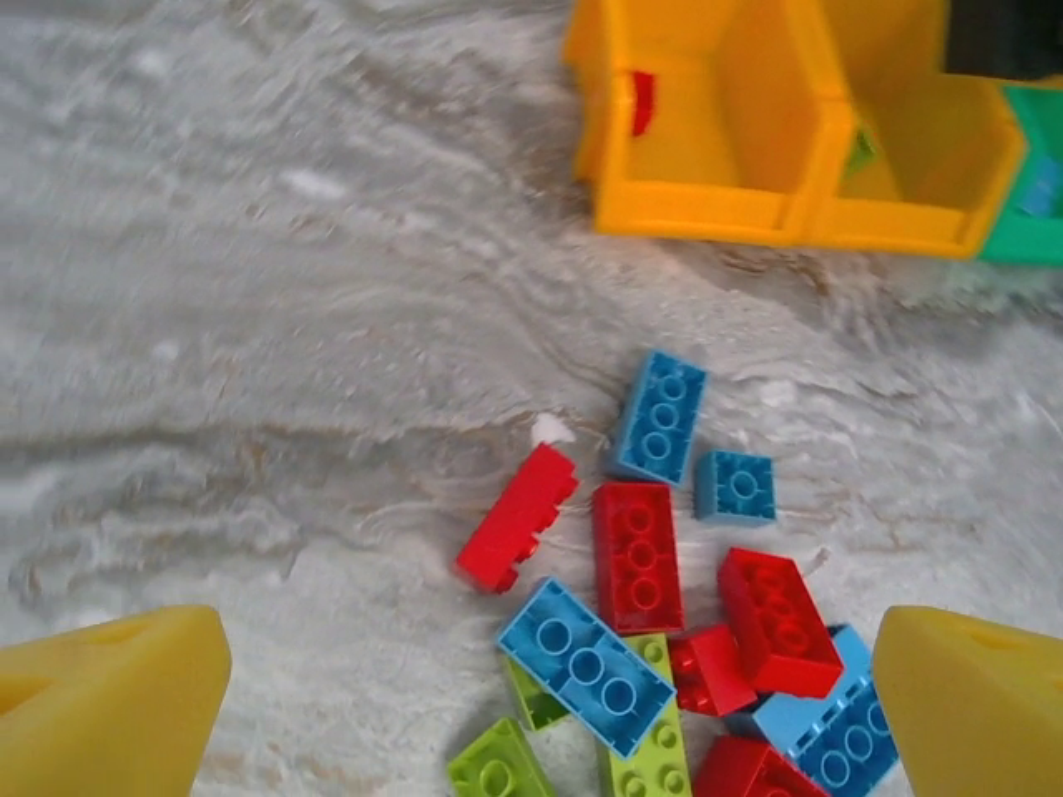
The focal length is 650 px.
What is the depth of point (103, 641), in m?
0.078
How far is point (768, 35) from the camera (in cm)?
37.7
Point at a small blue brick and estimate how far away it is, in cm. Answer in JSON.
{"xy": [567, 648], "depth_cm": 24.6}
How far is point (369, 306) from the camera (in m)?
0.322
